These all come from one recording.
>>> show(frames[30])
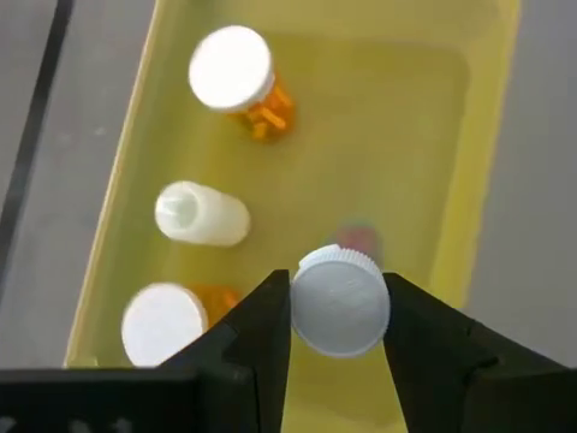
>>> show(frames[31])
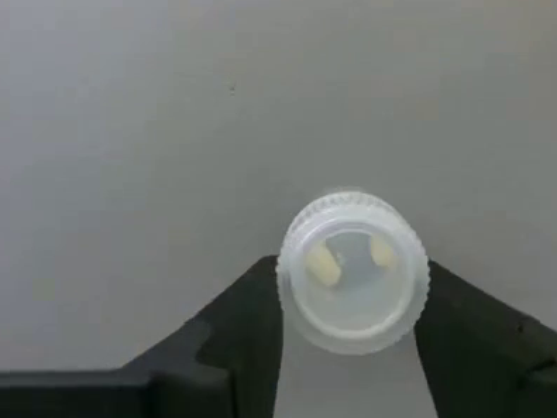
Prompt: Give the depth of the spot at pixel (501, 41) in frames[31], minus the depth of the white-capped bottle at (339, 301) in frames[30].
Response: 6.4 centimeters

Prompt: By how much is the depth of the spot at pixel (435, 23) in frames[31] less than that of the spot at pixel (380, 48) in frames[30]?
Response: 9.4 centimeters

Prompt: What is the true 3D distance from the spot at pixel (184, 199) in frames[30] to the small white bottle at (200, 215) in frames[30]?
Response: 1.3 centimeters

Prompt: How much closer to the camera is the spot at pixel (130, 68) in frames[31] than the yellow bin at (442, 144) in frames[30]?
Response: 5.0 centimeters

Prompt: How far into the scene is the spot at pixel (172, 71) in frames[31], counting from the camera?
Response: 18.9 centimeters

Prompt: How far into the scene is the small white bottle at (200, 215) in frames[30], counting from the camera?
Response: 21.7 centimeters

